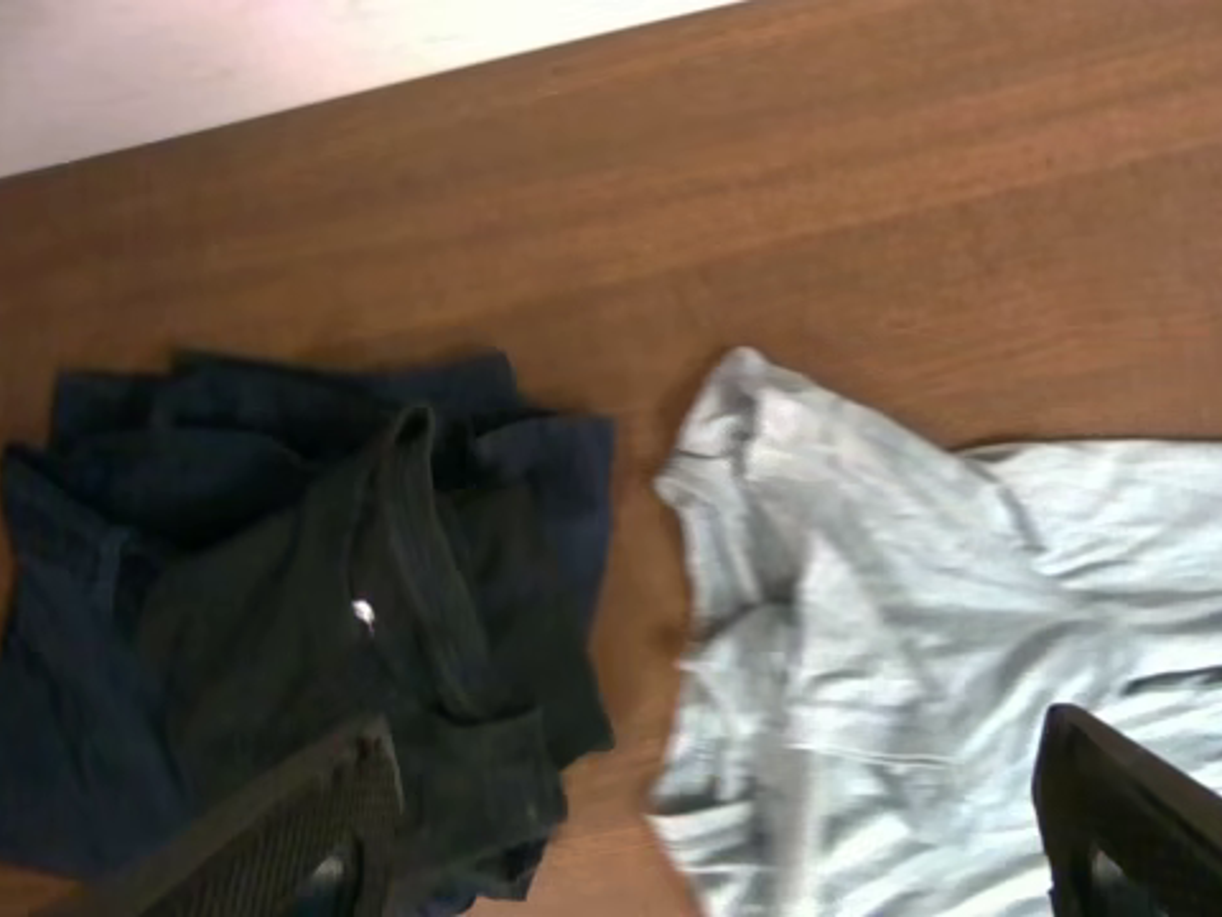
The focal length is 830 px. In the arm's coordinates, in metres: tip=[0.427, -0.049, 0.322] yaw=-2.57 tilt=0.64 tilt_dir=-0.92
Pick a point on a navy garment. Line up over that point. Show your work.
Navy garment: pixel (187, 454)
Going straight down, the gripper lands at: (760, 644)
Offset right in the picture ≈ -0.274 m
Offset up in the picture ≈ 0.087 m
Picture right, in the arm's axes = (cos(yaw), sin(yaw)) = (cos(-2.57), sin(-2.57)) = (-0.841, -0.541)
Picture up, in the arm's axes = (-sin(yaw), cos(yaw)) = (0.541, -0.841)
Move = offset right × picture right + offset up × picture up = -0.274 × (-0.841, -0.541) + 0.087 × (0.541, -0.841) = (0.278, 0.075) m
New position = tip + move = (0.427, -0.049) + (0.278, 0.075) = (0.705, 0.026) m
Distance to move = √(0.278² + 0.075²) = 0.288 m
Lined up already (within 0.02 m)? 0.288 ≥ 0.02, so no
